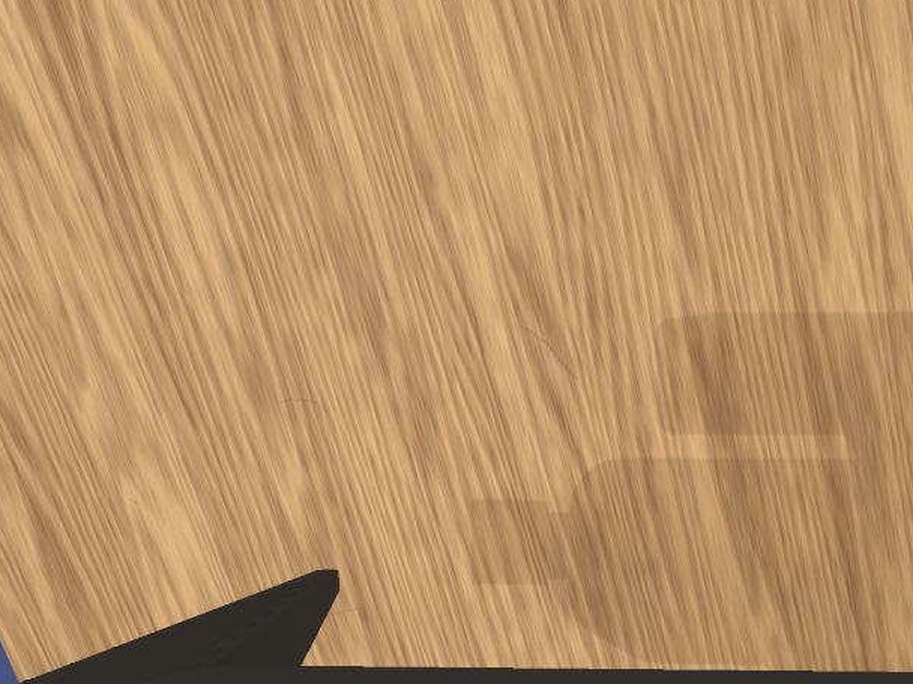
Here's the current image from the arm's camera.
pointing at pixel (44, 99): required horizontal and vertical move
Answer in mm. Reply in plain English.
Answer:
153 mm left and 106 mm up in the gripper frame.
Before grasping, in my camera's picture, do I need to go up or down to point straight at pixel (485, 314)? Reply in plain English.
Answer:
Needs to go up.
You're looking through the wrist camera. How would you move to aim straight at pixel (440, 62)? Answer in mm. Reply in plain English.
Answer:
44 mm left and 114 mm up to line up with pixel (440, 62).
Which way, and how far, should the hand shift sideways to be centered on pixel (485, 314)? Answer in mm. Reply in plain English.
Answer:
33 mm left.
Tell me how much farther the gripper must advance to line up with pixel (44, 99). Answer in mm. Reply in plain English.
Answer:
Around 64 mm to go.
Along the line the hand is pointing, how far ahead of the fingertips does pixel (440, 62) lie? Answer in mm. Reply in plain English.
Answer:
63 mm or so.
